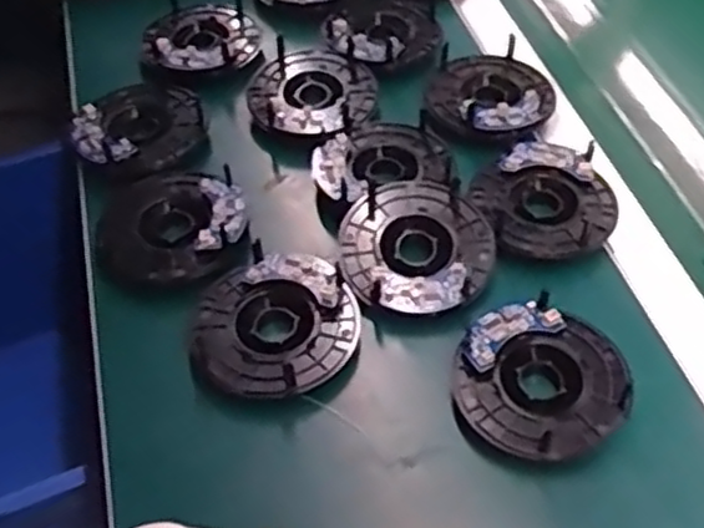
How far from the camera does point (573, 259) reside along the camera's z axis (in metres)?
0.547

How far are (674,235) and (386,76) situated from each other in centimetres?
40.9

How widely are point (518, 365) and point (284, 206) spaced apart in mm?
216

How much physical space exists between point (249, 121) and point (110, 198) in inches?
5.64

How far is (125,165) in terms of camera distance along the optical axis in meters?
0.614

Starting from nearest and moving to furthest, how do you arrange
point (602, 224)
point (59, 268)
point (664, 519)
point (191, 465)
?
point (664, 519) → point (191, 465) → point (602, 224) → point (59, 268)

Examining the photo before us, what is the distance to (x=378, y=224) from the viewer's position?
0.564 meters

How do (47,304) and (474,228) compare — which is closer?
(474,228)

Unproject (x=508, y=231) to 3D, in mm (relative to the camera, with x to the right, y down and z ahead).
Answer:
(107, -22, 555)

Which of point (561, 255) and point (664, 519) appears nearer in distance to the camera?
point (664, 519)

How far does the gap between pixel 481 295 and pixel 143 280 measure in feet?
0.730

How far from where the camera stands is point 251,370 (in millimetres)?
499

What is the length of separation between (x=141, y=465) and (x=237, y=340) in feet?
0.319

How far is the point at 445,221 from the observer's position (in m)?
0.564

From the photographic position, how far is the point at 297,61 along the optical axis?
0.682 metres

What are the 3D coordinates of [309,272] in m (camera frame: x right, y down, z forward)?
(-0.027, 0.005, 0.532)

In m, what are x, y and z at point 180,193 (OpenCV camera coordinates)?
(-0.123, -0.051, 0.594)

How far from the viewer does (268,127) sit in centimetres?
63.9

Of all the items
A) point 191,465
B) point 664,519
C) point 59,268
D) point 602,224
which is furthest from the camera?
point 59,268

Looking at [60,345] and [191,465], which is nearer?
[191,465]

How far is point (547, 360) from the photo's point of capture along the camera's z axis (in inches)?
19.46

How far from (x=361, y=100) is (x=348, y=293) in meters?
0.198

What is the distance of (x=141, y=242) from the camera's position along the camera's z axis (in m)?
0.570
